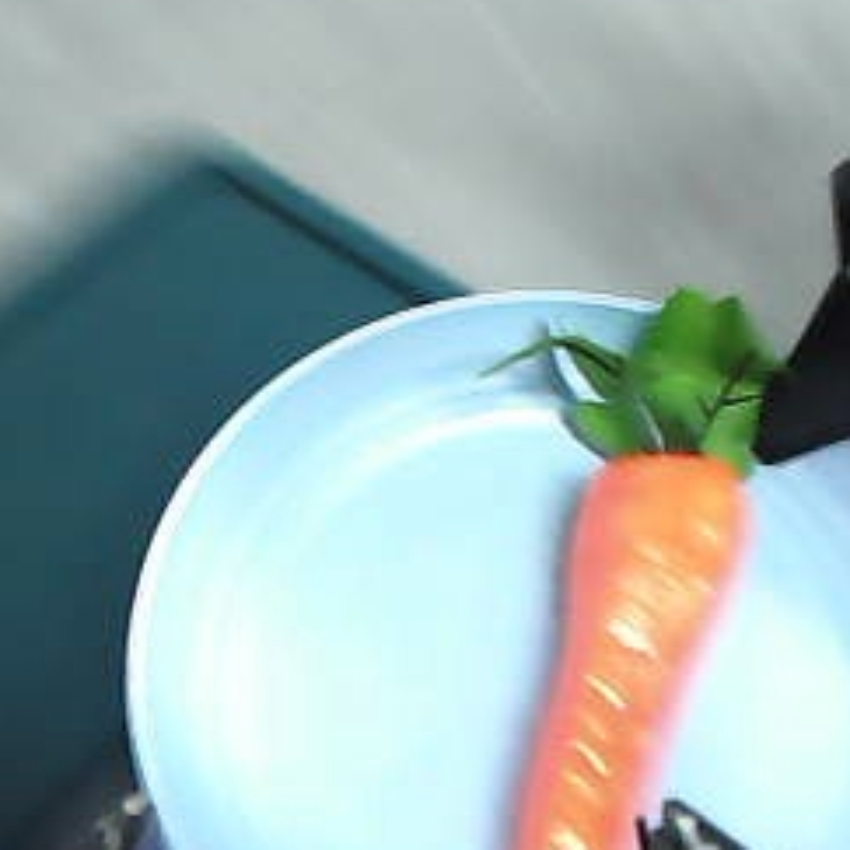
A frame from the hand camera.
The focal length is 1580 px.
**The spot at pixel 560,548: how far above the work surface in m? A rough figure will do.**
0.08 m

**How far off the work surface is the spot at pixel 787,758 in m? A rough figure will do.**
0.05 m

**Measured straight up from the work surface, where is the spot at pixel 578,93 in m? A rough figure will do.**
0.00 m

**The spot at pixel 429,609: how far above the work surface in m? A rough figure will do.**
0.08 m

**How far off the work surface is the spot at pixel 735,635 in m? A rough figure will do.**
0.06 m

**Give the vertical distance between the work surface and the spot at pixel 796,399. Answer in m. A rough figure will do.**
0.11 m

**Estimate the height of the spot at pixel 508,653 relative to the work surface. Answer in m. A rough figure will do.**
0.08 m

